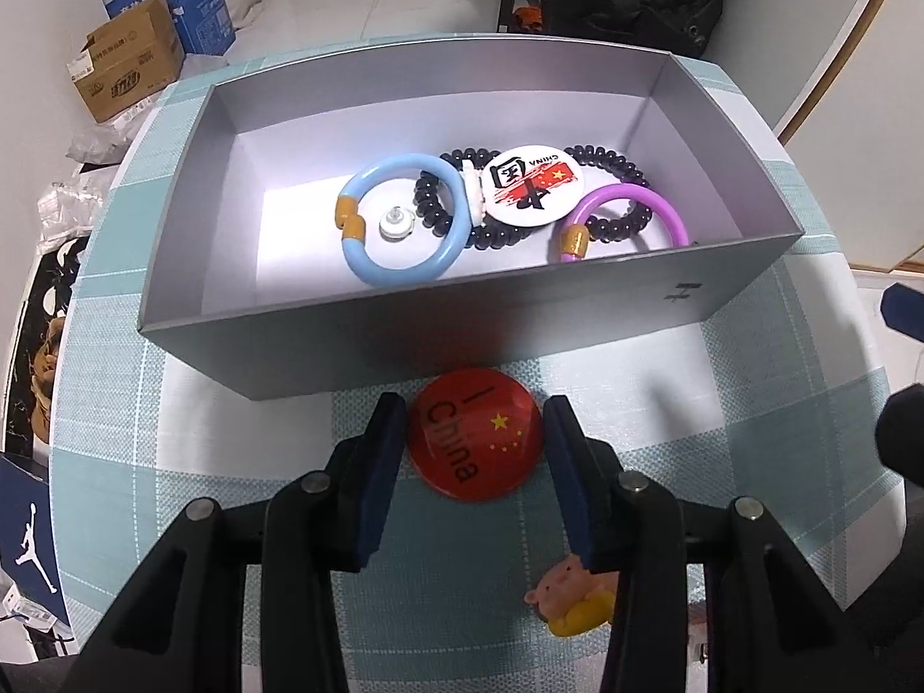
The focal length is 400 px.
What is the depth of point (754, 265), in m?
0.102
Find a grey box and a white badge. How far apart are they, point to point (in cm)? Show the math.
Grey box: pixel (253, 295), depth: about 13.6 cm
White badge: pixel (531, 186), depth: about 14.6 cm
Gap in the image plane: about 11.3 cm
Depth gap = 14.6 - 13.6 = 1.0 cm
Straight-line distance = sqrt(gap in the image plane^2 + depth gap^2) = sqrt(11.3^2 + 1.0^2) = 11.3 cm
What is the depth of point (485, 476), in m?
0.109
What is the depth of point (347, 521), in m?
0.069
